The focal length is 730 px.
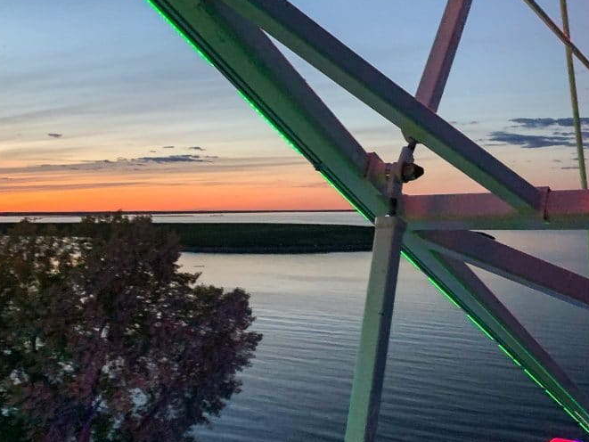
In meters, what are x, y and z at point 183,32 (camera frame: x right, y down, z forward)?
(-0.45, -0.76, 2.92)

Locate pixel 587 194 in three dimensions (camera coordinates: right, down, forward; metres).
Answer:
(1.41, -0.13, 3.50)

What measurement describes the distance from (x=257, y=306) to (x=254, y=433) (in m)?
28.1

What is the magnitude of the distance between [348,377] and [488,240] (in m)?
33.7

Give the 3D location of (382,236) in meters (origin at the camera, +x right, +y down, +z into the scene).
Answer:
(0.47, 0.08, 3.85)

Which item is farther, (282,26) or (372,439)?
(372,439)

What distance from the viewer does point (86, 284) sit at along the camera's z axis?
894 inches

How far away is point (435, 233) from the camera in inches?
167

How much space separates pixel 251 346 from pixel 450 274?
63.8 feet

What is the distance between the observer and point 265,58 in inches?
120

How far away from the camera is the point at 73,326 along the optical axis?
22.0 meters

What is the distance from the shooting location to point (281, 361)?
134 ft

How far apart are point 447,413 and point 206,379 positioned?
508 inches

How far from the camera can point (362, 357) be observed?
3.65 meters

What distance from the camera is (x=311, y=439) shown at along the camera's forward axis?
29.4 m

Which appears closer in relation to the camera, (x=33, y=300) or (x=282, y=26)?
(x=282, y=26)

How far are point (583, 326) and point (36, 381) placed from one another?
35995 millimetres

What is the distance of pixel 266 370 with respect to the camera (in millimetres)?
38921

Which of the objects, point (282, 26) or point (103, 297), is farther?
point (103, 297)

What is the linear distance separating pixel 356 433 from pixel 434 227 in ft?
3.74

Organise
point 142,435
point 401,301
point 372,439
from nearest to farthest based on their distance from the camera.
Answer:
point 372,439 → point 142,435 → point 401,301

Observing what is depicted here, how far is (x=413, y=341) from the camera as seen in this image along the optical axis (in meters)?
43.5

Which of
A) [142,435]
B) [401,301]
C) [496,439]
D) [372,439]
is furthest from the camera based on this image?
[401,301]
